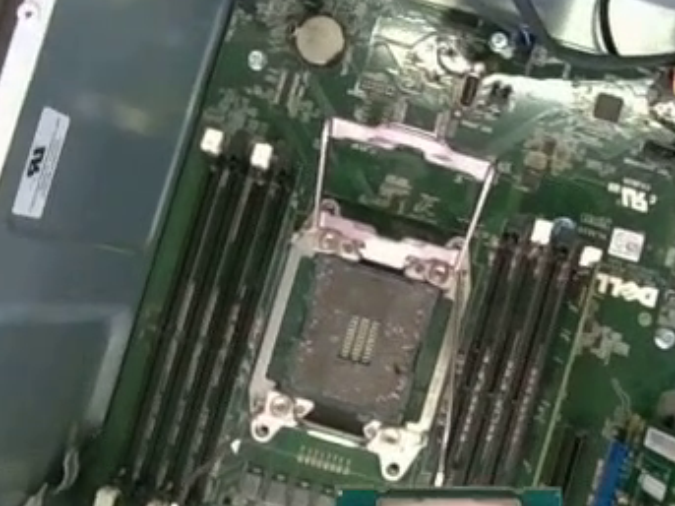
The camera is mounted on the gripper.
### Along the camera's depth axis, how much farther is the point at <254, 282> than the point at <32, 355> (mm)?
~72 millimeters.

### How far from the camera would you say the point at <573, 170> is (mm)?
~320 millimeters.

### Work out whether the point at <185, 341> or the point at <18, 162> is the more distant one.
The point at <185, 341>.

### depth from camera for the point at <504, 392>
Report lengths in mm.
~312 millimeters.

### Less than 200 millimeters between the lens and the point at <180, 241>?
No.

